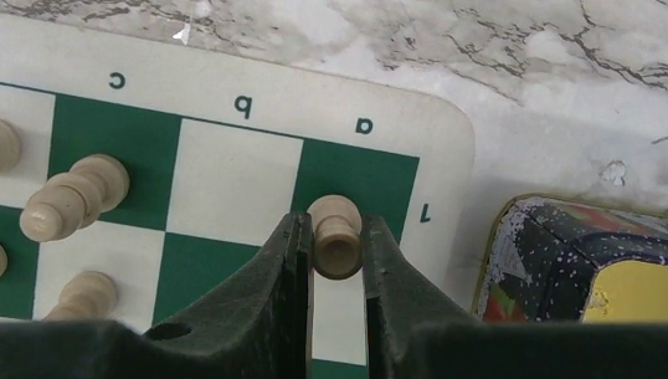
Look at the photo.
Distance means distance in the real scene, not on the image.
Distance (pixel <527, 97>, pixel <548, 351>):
150 mm
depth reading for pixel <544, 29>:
164 mm
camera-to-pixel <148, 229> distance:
172 mm
